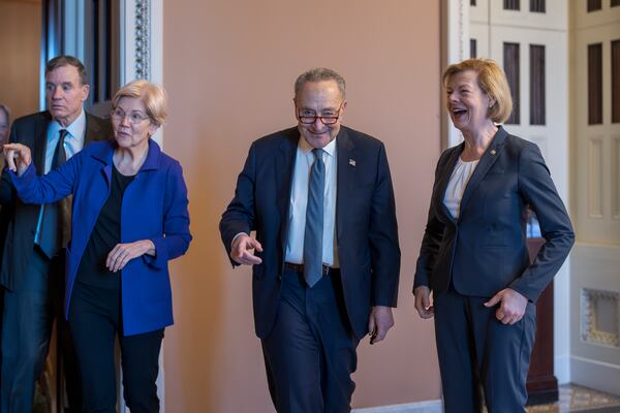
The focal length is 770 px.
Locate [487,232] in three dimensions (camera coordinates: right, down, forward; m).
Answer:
(0.61, 0.09, 2.67)

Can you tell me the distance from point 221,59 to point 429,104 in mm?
1241

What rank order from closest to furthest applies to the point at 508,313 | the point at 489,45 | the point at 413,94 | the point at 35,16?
the point at 508,313 < the point at 413,94 < the point at 489,45 < the point at 35,16

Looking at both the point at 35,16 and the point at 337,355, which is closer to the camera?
the point at 337,355

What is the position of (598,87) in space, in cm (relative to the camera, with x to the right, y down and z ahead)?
(197, -81, 526)

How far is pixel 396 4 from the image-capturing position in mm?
4332

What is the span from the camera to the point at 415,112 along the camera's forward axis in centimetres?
439

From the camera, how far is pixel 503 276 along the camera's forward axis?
2.64 m

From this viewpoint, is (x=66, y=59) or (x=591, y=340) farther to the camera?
(x=591, y=340)

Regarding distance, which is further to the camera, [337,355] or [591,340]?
[591,340]

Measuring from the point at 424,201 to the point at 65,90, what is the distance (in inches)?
81.5

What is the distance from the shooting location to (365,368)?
4289 mm

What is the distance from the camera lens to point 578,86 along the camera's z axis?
5375 millimetres

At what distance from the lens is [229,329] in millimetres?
3977

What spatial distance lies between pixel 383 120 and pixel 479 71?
157 centimetres

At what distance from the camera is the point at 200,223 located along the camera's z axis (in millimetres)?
3912

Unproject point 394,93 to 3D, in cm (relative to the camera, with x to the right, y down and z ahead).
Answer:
(47, -64, 433)

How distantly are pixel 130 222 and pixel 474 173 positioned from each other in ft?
4.26

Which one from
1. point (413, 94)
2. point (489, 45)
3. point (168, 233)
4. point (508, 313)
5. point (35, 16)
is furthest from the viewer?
point (35, 16)

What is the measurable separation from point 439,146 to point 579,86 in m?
1.54

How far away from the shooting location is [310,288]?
2.83m

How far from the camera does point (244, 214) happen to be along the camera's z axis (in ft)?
9.71

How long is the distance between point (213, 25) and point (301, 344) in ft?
6.10
